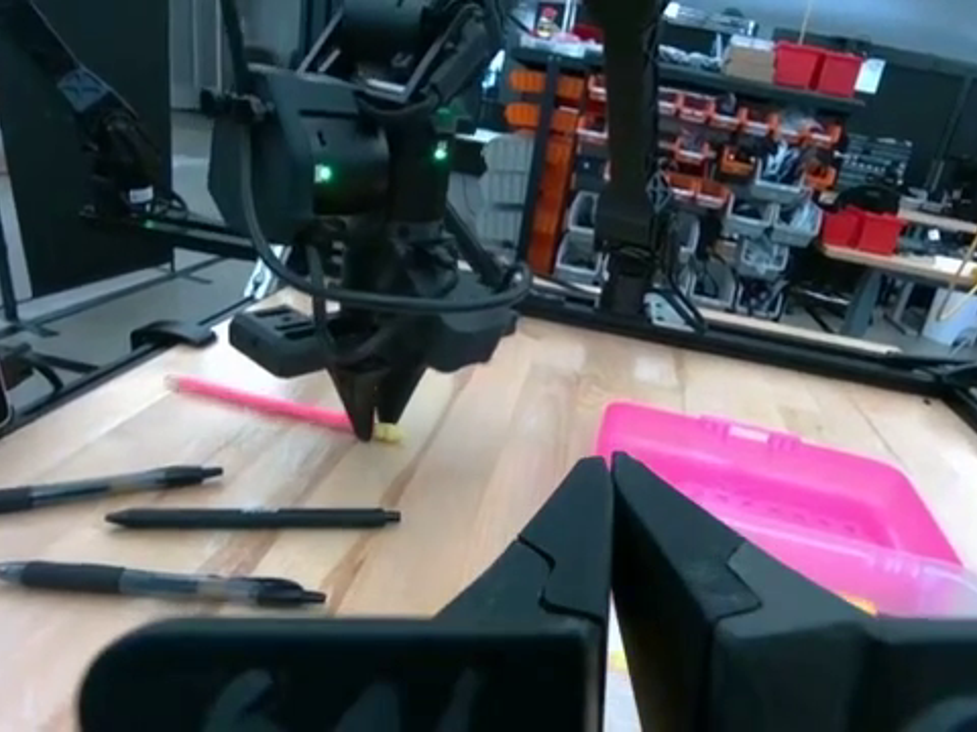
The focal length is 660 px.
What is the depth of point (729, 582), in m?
0.063
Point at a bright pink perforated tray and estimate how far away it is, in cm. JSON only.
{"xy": [762, 476], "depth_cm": 46.6}
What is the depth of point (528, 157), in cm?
242.5
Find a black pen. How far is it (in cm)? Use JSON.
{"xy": [33, 497], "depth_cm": 32.3}
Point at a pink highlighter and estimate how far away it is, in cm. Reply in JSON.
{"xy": [267, 405], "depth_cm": 44.6}
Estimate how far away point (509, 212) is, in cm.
249.7
